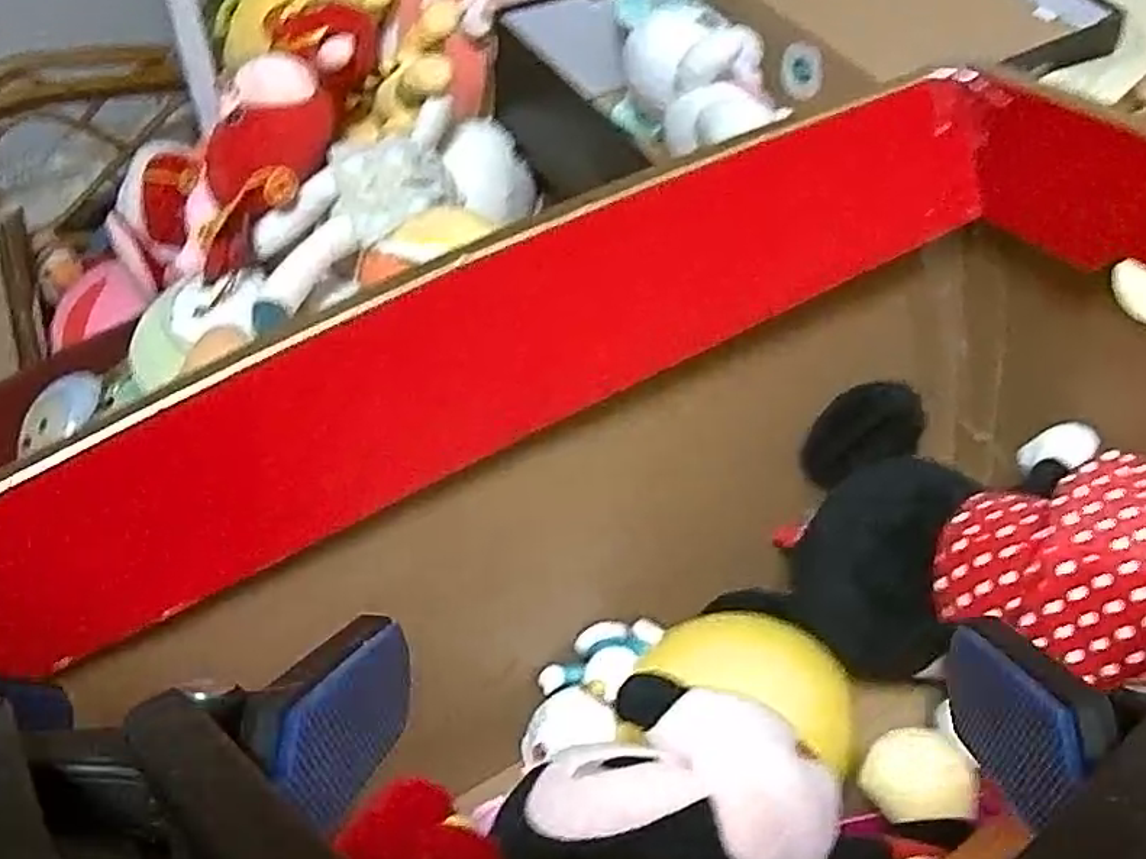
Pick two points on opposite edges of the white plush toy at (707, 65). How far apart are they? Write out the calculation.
Real size: about 12.4 cm
Opposite edges: (628, 95), (760, 47)
Apparent size = sqrt((760 - 628)^2 + (95 - 47)^2) = 140 px
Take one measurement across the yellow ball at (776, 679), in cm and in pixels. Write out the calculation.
Real size: about 8.3 cm
Opposite edges: (675, 624), (852, 720)
Apparent size = sqrt((852 - 675)^2 + (720 - 624)^2) = 201 px
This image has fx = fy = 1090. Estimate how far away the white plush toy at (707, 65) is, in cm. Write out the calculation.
Distance = focal length * real size / apparent size = 1090 * 12.4 / 140 = 96.5 cm
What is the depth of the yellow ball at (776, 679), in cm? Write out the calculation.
Distance = focal length * real size / apparent size = 1090 * 8.3 / 201 = 45.0 cm
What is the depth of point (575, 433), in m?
0.423
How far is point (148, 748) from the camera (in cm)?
7.9
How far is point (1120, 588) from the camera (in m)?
0.378
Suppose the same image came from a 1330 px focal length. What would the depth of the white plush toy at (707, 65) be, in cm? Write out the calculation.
Distance = focal length * real size / apparent size = 1330 * 12.4 / 140 = 117.8 cm
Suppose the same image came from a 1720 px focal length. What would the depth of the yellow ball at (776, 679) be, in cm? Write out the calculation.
Distance = focal length * real size / apparent size = 1720 * 8.3 / 201 = 71.0 cm
